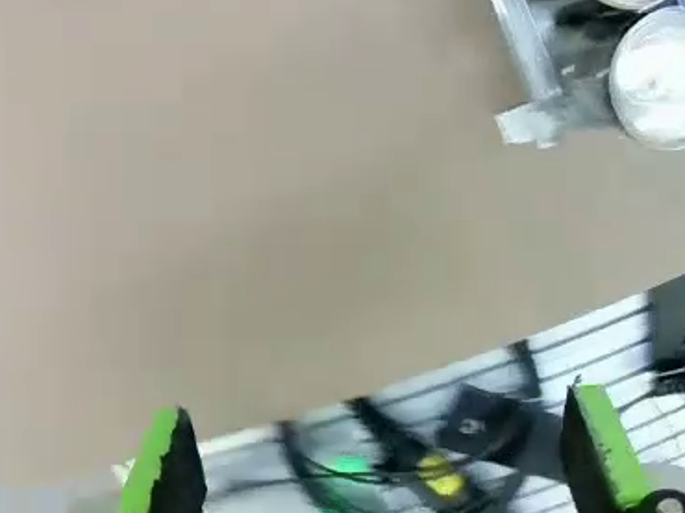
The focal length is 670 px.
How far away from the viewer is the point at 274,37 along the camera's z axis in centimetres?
34.3

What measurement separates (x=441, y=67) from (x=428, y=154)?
4.8 centimetres

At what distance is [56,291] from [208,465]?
0.891ft

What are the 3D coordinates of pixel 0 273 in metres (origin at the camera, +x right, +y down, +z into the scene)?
(-0.219, 0.012, 0.393)

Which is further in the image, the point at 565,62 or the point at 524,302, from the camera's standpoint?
the point at 524,302

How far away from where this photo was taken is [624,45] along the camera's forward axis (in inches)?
8.66

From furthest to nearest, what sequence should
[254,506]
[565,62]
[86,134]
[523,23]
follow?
[254,506] → [86,134] → [523,23] → [565,62]

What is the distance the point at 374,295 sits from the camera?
0.39 m

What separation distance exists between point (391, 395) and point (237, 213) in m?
0.26

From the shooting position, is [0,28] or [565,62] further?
[0,28]

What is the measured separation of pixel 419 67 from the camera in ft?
1.13

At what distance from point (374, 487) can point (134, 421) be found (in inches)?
9.99

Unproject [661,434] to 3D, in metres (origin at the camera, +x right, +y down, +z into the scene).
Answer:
(0.307, 0.173, 0.580)

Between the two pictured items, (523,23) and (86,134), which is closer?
(523,23)

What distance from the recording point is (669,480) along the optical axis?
4.35 inches

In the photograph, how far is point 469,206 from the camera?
0.37 metres

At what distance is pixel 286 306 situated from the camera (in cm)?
39.3

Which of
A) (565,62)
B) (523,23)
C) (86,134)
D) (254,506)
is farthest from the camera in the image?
(254,506)

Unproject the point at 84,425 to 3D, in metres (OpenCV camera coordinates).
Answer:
(-0.177, 0.117, 0.430)

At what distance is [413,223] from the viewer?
1.225 ft

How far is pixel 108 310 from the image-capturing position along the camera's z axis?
398 mm

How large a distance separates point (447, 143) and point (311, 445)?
336 millimetres

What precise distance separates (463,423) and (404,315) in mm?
217
